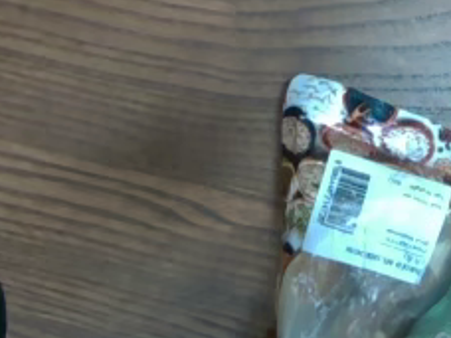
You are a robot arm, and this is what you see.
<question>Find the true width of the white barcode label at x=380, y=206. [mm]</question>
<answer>Roughly 47 millimeters.</answer>
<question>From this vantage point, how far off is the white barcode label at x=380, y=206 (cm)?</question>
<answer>Roughly 24.0 centimeters.</answer>
